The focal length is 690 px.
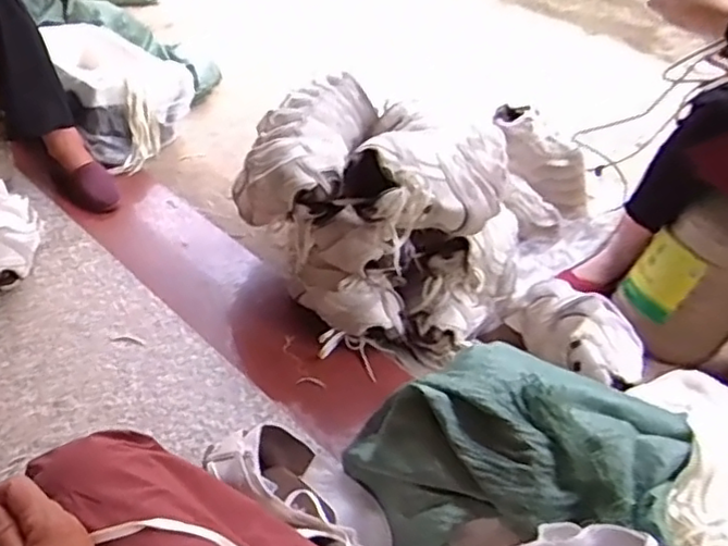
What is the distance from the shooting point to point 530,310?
1300mm

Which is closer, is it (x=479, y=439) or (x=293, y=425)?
(x=479, y=439)

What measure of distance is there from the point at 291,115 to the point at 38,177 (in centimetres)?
60.3

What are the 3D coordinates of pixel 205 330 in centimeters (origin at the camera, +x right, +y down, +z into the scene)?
(-29.3, 10.5, 121.3)

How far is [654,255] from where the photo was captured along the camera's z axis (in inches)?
56.38

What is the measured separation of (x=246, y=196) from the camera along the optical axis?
1.14 meters

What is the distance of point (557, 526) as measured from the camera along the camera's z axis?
762 millimetres

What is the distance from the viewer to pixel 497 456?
0.81 meters

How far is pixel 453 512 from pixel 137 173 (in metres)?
1.01

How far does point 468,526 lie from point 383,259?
1.408ft

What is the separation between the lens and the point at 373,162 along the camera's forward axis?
1.03 meters

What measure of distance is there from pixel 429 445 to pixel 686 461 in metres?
0.28

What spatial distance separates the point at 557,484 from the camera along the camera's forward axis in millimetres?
798

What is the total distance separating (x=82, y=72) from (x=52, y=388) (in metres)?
0.82

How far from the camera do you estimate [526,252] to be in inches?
64.44

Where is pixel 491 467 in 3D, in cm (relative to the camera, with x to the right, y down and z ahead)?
(13.3, 22.0, 80.3)

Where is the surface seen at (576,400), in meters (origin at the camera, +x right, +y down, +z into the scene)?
(0.239, 0.157, 0.886)

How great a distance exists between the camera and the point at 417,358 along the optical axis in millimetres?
1233

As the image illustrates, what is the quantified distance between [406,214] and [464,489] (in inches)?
16.41
